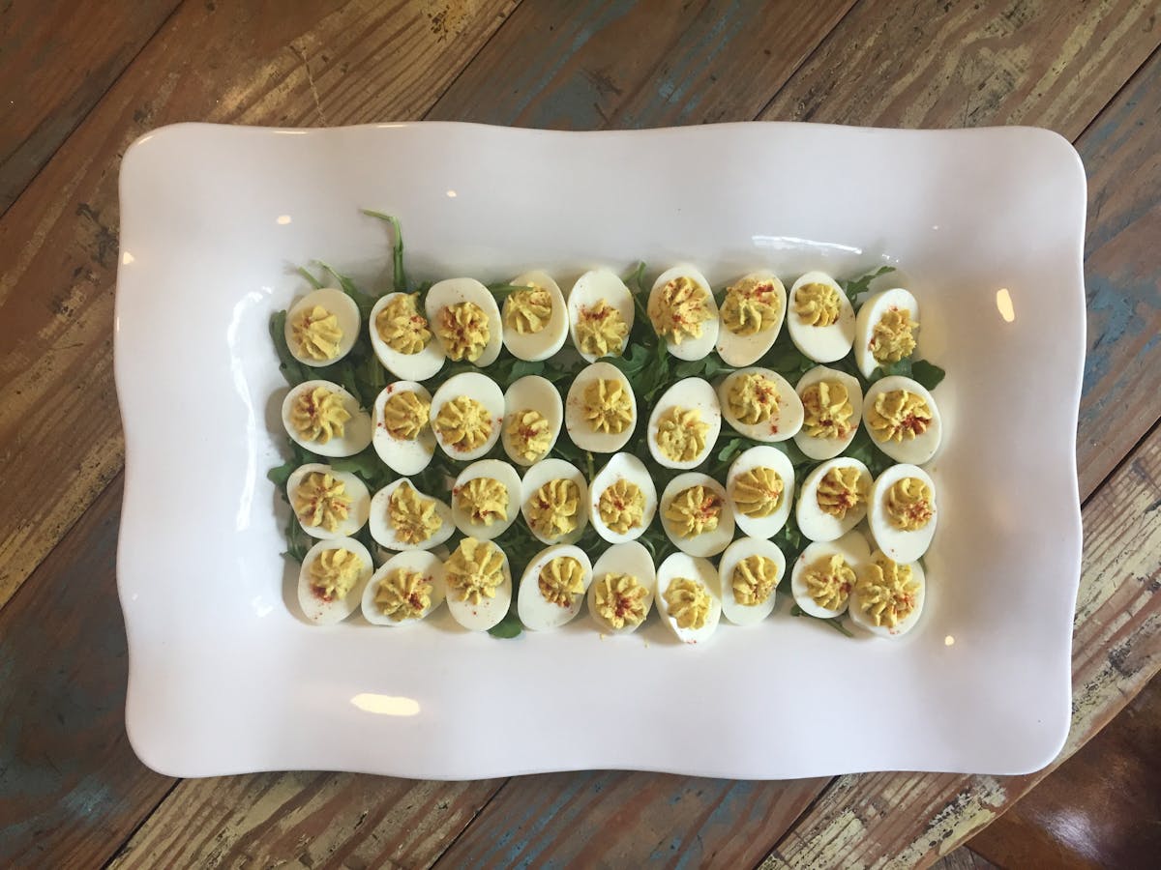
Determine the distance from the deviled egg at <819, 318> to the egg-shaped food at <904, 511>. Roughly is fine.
5 in
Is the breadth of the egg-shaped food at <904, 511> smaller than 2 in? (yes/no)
yes
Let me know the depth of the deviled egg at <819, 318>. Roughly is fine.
19 in
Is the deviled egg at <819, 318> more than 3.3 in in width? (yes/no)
no
